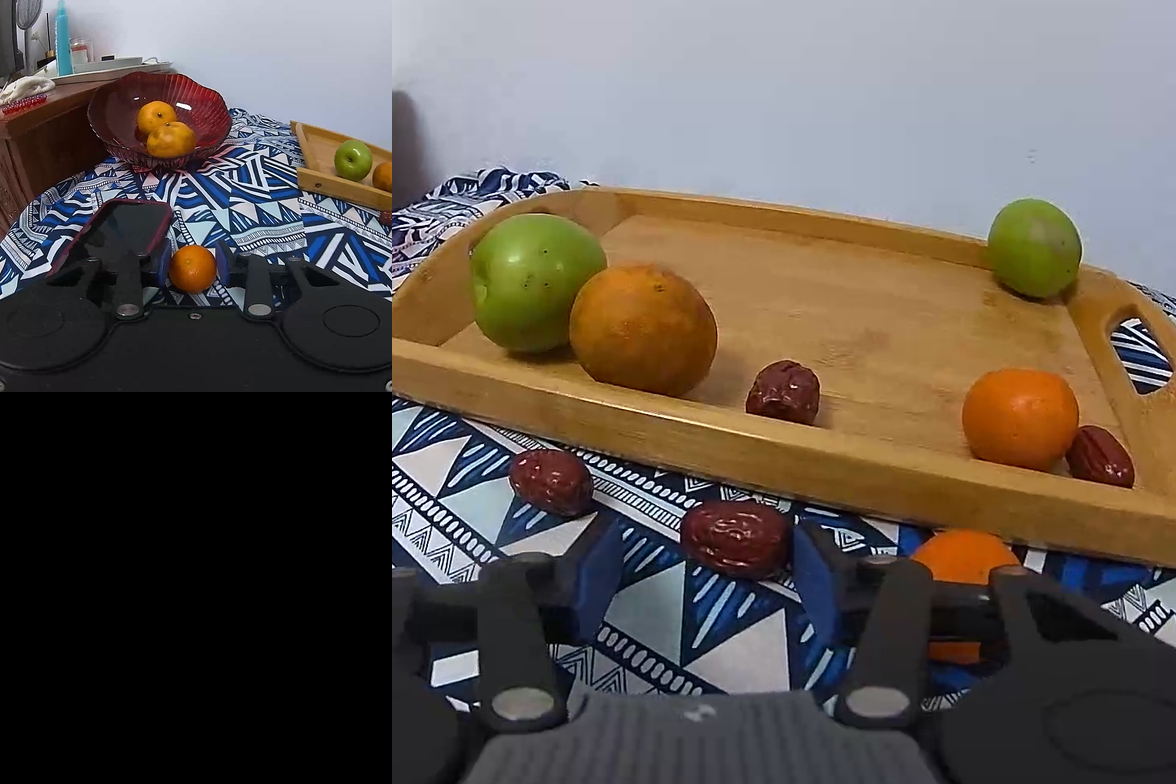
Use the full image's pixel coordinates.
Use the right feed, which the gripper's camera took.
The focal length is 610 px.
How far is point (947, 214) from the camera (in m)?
0.523
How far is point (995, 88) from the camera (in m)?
0.450
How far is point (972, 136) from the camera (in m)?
0.480
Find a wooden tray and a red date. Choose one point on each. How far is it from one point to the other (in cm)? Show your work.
Wooden tray: at (873, 467), depth ≈ 16.9 cm
Red date: at (737, 538), depth ≈ 15.6 cm
Gap in the image plane ≈ 4.3 cm
Depth gap = 16.9 − 15.6 = 1.3 cm
Total distance = √(gap in the image plane² + depth gap²) = √(4.3² + 1.3²) = 4.5 cm
